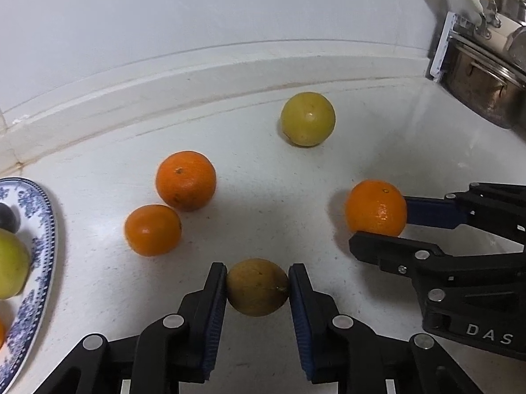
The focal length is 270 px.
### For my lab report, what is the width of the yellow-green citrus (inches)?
1.9 inches

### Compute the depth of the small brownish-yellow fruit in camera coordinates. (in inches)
4.1 inches

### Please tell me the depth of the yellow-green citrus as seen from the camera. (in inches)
8.5 inches

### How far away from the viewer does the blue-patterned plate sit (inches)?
5.4 inches

